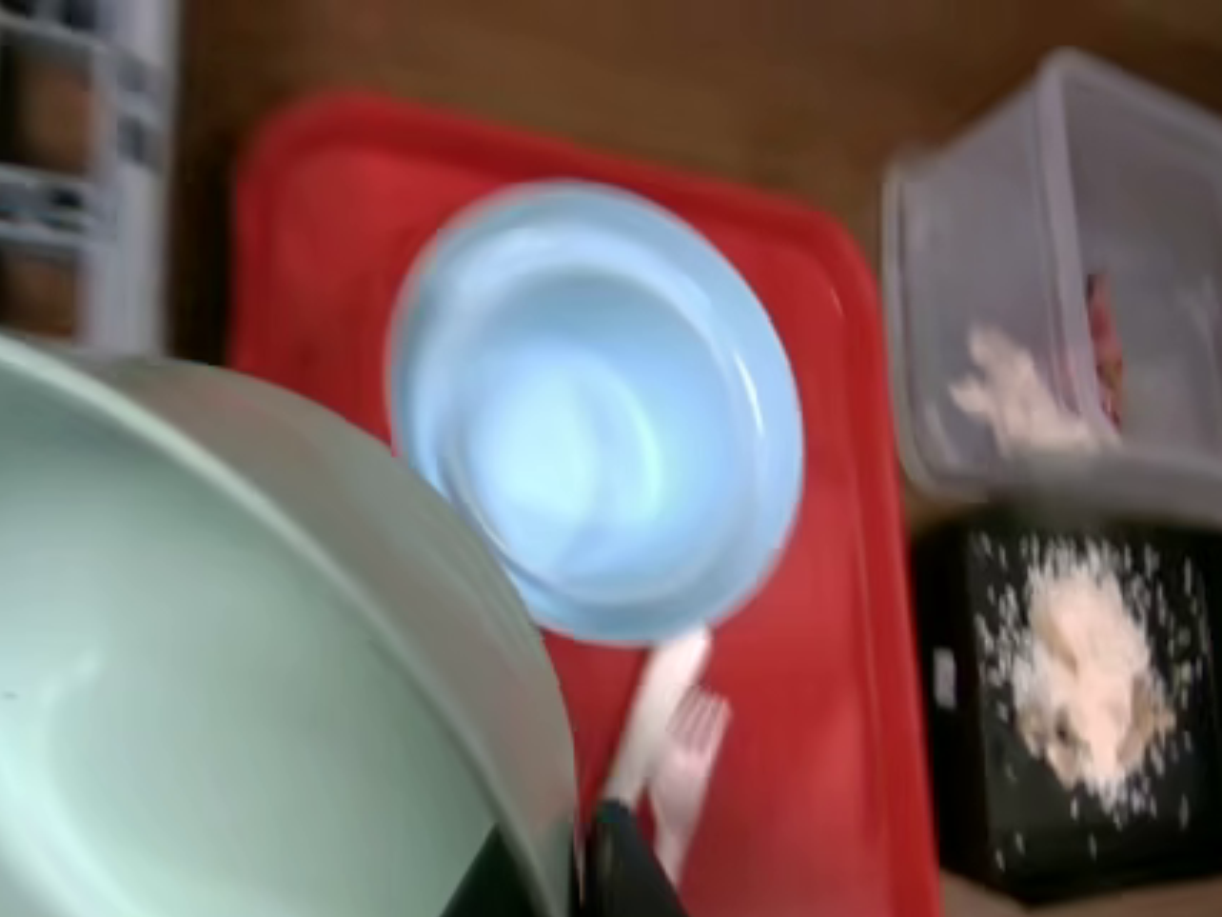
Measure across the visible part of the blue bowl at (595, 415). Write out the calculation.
Physical span ≈ 18.6 cm
Edge pixels: (455, 223), (754, 591)
Apparent span = √((754 − 455)² + (591 − 223)²) = 474 px
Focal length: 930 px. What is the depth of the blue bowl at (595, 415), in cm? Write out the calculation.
Depth = focal length × physical span ÷ apparent span = 930 × 18.6 ÷ 474 = 36.5 cm
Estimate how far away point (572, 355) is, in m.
0.380
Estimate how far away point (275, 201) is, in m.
0.338
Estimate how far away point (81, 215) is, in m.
0.294
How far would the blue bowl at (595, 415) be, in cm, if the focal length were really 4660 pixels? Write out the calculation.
Depth = focal length × physical span ÷ apparent span = 4660 × 18.6 ÷ 474 = 182.9 cm
